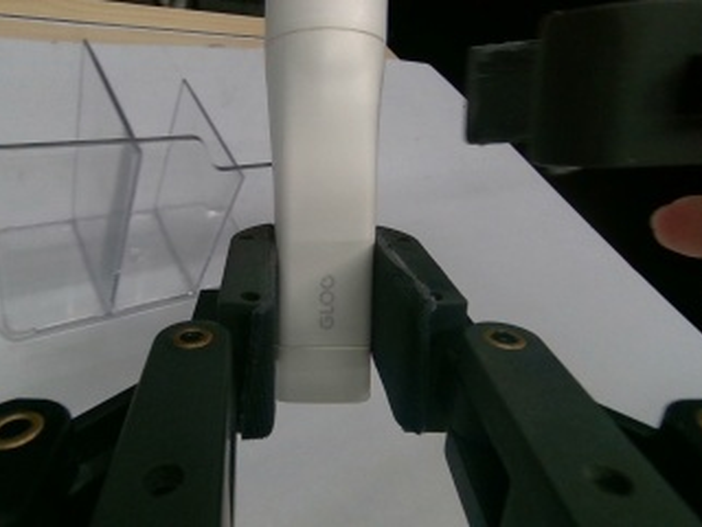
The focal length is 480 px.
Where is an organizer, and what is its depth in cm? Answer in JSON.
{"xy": [104, 203], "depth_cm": 15.2}
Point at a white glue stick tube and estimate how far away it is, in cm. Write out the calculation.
Position in the image: (323, 34)
Edge pixels: (277, 200), (374, 200)
Span in pixels = 374 - 277 = 97 px
True span ≈ 1.7 cm
Distance = focal length · true span / span in pixels = 480 · 1.7 / 97 = 8.4 cm
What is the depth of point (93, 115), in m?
0.17
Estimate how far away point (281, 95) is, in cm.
8.2
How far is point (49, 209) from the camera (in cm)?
14.4
